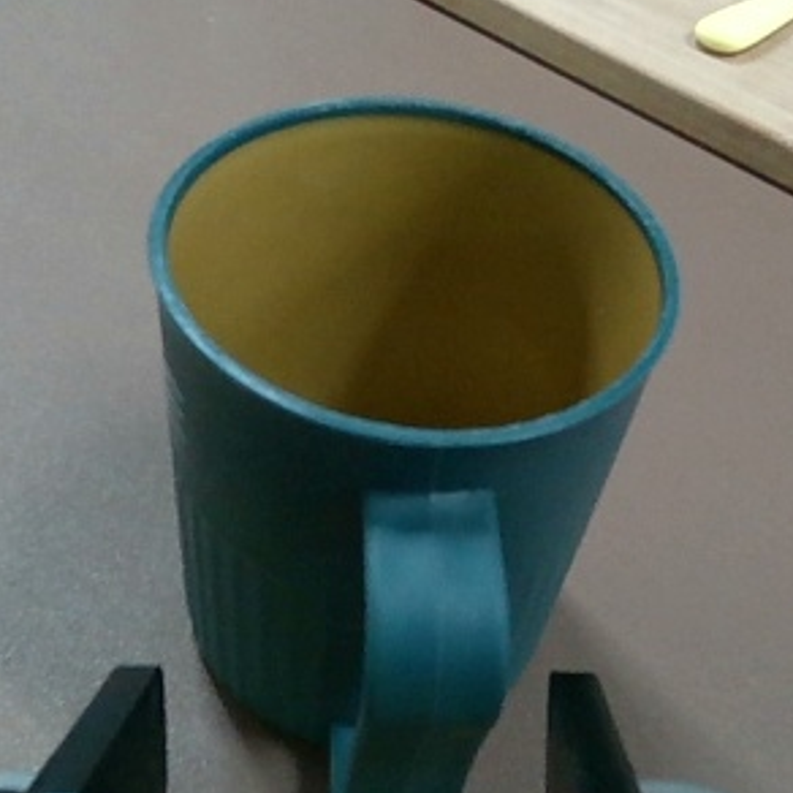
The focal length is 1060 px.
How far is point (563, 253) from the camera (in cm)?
19.2
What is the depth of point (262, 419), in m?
0.138
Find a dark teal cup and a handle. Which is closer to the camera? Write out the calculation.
Dark teal cup: pixel (422, 300), depth ~ 21.7 cm
Handle: pixel (433, 685), depth ~ 13.0 cm
Depths: 13.0 < 21.7
Answer: handle
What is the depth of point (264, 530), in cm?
15.5
